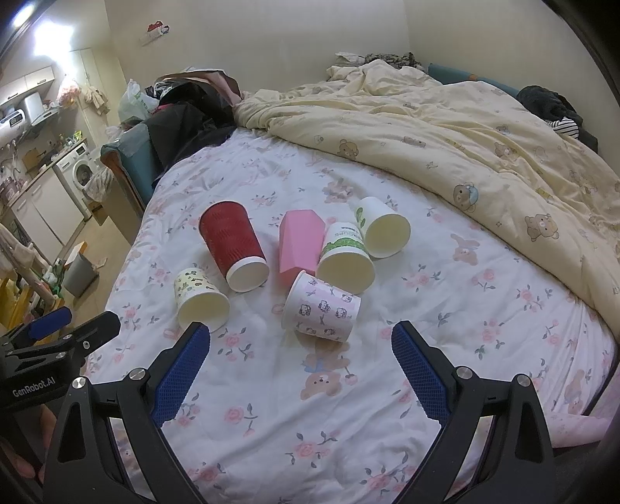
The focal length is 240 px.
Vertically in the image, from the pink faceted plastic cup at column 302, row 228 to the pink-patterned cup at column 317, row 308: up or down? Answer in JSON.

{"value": "down"}

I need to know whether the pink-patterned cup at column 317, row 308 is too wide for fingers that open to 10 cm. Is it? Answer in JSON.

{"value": false}

